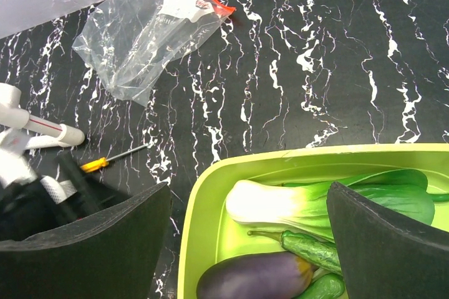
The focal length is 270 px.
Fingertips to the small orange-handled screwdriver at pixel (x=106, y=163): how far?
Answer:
The gap between the jaw tips and the small orange-handled screwdriver at pixel (x=106, y=163) is about 44.1 cm.
